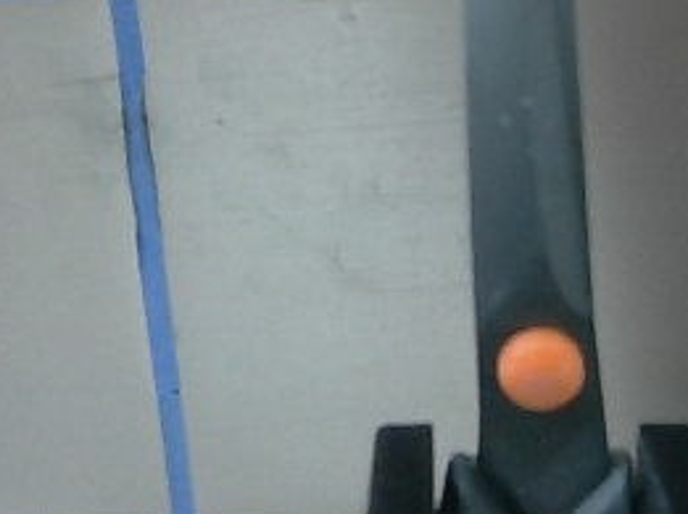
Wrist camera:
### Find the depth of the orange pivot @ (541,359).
approximately 14.3 cm

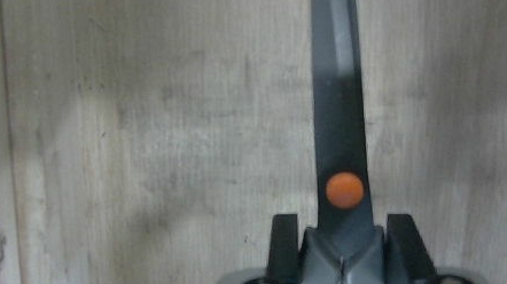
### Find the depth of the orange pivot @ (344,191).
approximately 14.1 cm

